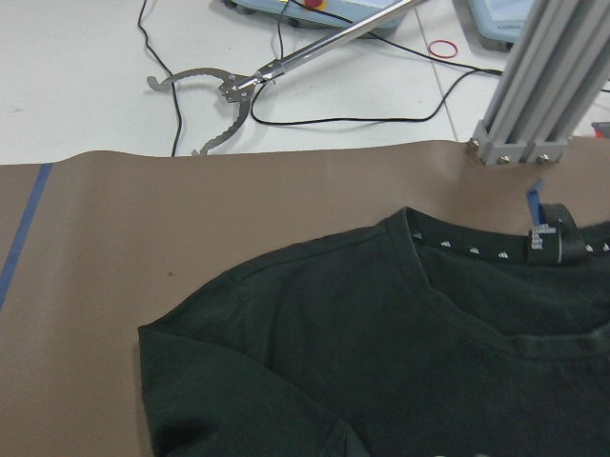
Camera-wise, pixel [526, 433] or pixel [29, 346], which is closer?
pixel [526, 433]
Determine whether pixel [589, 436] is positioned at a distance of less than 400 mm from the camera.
Yes.
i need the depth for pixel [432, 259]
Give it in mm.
319
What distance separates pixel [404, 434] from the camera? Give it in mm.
256
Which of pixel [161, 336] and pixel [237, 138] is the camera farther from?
pixel [237, 138]
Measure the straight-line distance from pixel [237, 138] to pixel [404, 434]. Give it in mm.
394
